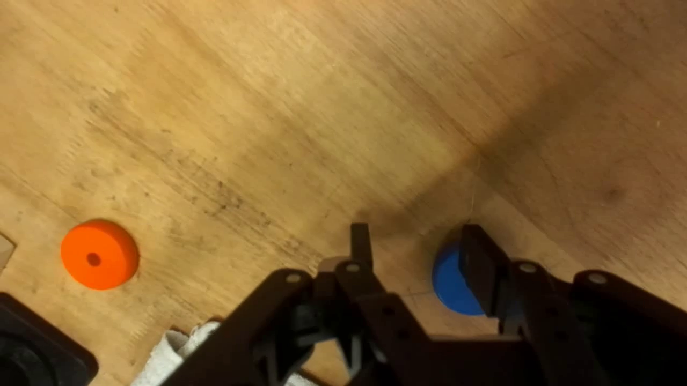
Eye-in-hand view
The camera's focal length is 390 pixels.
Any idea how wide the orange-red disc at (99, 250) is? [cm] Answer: about 3.7 centimeters
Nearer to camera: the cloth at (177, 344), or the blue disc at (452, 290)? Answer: the blue disc
